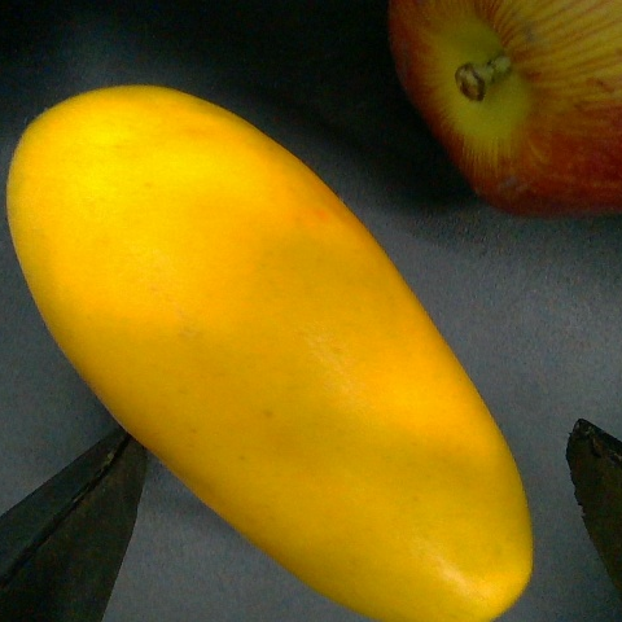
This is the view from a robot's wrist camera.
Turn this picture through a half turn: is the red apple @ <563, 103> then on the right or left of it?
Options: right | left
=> left
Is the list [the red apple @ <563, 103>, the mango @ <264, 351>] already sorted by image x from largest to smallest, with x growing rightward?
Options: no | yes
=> yes
